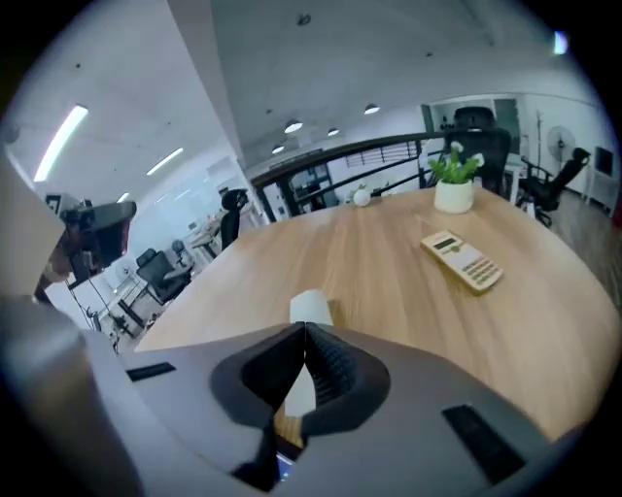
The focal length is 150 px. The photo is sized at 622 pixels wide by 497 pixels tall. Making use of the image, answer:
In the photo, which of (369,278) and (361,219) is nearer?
(369,278)

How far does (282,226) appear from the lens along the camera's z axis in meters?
0.671

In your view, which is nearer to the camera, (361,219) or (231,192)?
(361,219)

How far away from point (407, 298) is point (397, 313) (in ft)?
0.098

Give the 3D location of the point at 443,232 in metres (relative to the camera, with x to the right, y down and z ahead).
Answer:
(0.274, -0.037, 0.235)

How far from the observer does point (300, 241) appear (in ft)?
1.552

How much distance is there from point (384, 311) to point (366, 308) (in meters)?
0.026

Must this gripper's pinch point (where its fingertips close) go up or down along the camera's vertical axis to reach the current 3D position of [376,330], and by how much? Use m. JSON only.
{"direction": "down", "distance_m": 0.053}

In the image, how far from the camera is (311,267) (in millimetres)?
339

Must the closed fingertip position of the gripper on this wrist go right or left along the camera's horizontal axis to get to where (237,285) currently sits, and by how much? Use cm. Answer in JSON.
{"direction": "left", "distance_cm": 19.4}

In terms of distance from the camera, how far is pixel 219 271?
20.54 inches

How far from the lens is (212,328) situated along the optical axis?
272 millimetres

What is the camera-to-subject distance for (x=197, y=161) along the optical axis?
3.411 m

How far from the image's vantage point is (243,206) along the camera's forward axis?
3.464 ft

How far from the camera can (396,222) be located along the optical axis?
359 millimetres

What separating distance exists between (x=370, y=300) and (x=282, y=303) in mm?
163

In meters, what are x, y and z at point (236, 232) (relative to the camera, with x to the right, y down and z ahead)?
(-0.591, -0.149, 1.139)

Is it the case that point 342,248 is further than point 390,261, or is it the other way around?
point 342,248

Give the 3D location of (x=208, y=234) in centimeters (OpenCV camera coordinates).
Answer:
(-124.8, -20.2, 163.0)

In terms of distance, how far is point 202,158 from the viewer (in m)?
3.435

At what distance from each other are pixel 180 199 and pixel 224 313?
5312 mm

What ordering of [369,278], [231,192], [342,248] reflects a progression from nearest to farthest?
[369,278] < [342,248] < [231,192]

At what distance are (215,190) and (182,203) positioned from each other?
113.6 cm

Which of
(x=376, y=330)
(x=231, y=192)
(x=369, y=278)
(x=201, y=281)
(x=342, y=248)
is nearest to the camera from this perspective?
(x=376, y=330)

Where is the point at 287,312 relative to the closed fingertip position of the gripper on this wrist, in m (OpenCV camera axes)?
(-0.031, 0.059, 0.147)

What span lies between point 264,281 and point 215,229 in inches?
66.99

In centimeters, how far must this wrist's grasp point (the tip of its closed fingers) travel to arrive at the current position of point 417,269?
22.6
